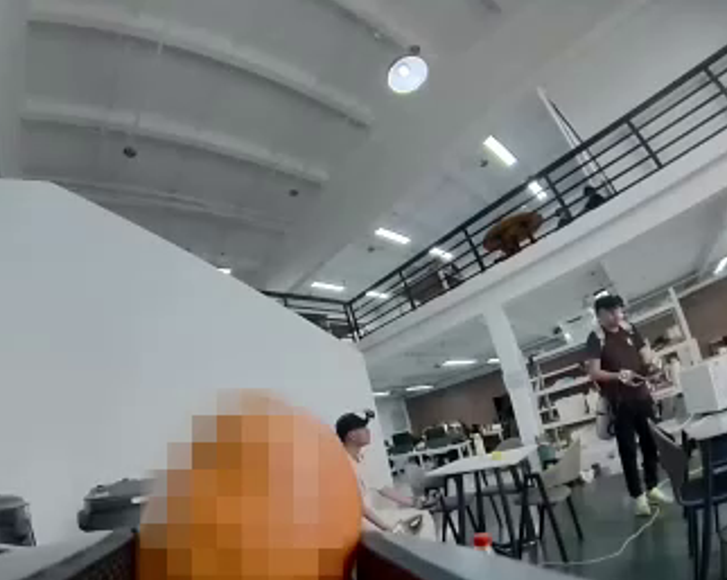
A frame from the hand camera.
Operator: What's the depth to pixel (314,312)? Round it.
Robot: 6.2m
Operator: Distance from camera: which is greater, pixel (407,213) or pixel (416,127)?
Robot: pixel (407,213)
Operator: Taking depth into account, what's the distance between pixel (235,161) and pixel (314,312)? Round it.
Robot: 2.9m
Operator: What's the range from the camera to pixel (181,371)? Round it.
Robot: 2.1m
Operator: Give the depth of pixel (310,346) relative to the camera. Round it.
Robot: 3.1m
Operator: Depth of pixel (235,161) minus depth of pixel (204,357)? Round it.
Robot: 3.1m
